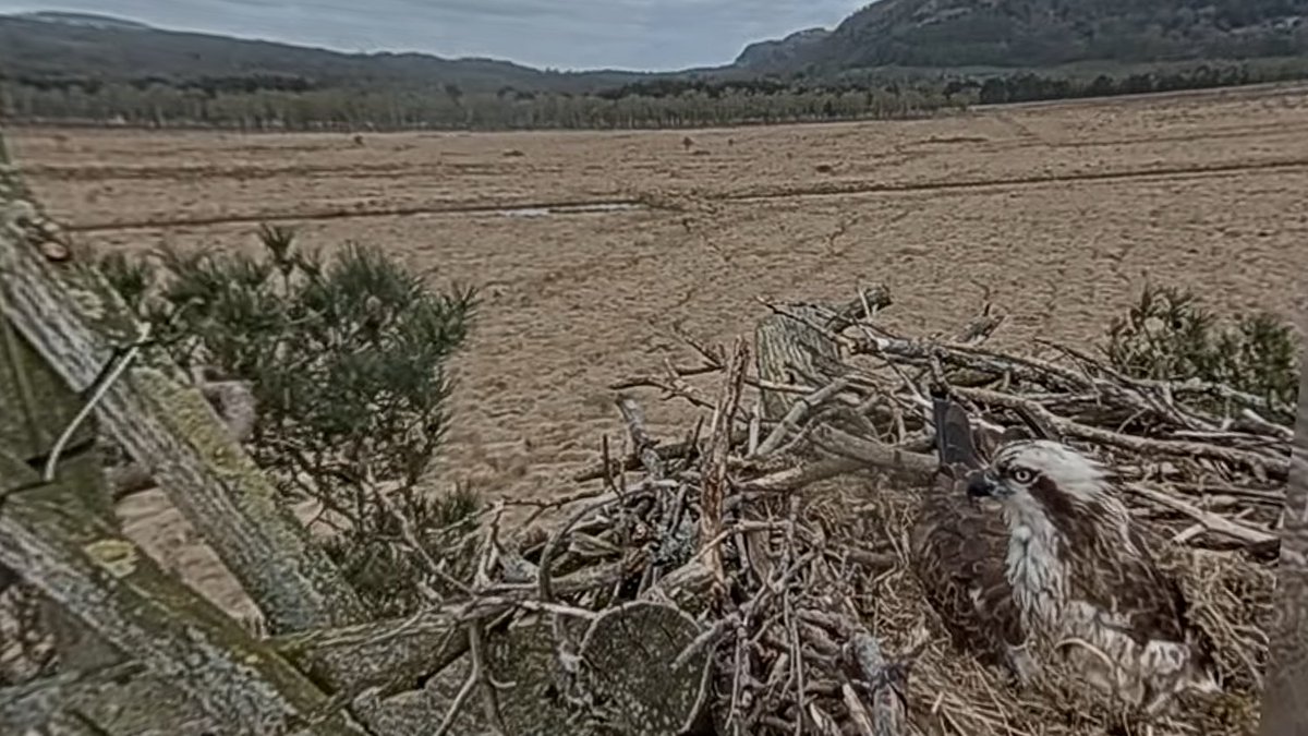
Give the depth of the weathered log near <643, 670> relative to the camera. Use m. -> About 1.254 metres.
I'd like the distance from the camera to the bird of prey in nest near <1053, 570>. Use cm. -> About 155.9 centimetres.
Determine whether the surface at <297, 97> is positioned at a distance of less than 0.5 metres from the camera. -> No.
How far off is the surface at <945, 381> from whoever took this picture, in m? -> About 1.754 metres.
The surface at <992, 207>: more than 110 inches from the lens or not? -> No.
